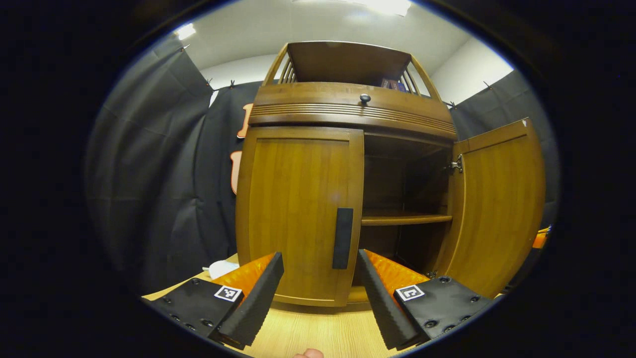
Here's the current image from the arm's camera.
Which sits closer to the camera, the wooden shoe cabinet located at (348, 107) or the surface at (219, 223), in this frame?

wooden shoe cabinet located at (348, 107)

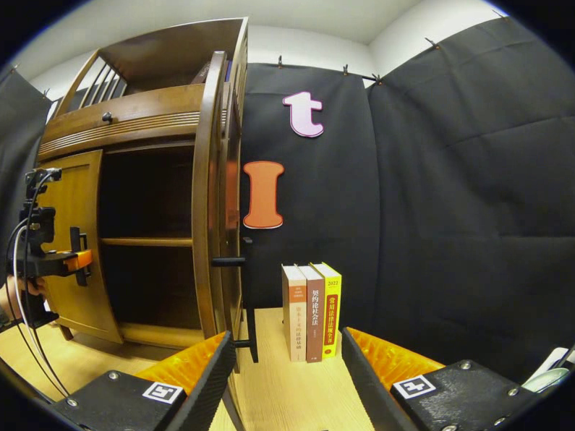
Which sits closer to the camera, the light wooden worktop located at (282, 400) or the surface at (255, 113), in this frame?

light wooden worktop located at (282, 400)

